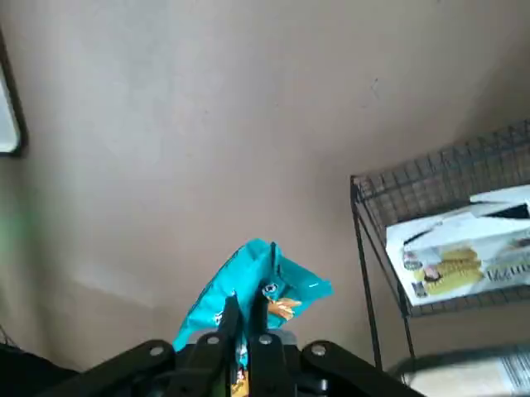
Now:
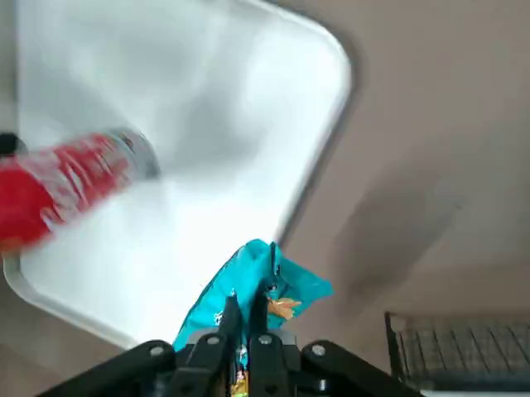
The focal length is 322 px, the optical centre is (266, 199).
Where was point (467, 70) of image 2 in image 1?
out of view
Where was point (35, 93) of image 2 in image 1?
[74, 73]
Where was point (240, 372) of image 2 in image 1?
moved
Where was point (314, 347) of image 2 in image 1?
on the gripper
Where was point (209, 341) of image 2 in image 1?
on the gripper
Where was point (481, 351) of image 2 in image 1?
[421, 187]
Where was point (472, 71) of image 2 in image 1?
out of view
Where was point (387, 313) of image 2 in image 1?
[351, 176]
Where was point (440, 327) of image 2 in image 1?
[389, 177]
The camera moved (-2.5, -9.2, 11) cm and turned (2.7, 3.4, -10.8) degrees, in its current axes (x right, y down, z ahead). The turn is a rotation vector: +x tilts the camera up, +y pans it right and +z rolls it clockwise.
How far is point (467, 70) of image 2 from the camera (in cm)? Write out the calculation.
In image 1: out of view, so can't triangulate
Depth ≈ 19.9 cm
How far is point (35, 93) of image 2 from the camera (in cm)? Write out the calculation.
In image 1: (74, 73)
Lens distortion: small
Without the rotation = (74, 73) rotated by (-2.7, -3.4, 10.8) degrees = (78, 50)
Parallax in x = 78 − 35 = 43 px
Pixels from centre = 78 − 266 = -188 px
Depth = (focal length × move right − pixels from centre × move ahead) / parallax = (322 × (-2.5) − (-188) × 11) / 43 = (-805 − (-2068)) / 43 = 1263 / 43 = 29.4 cm
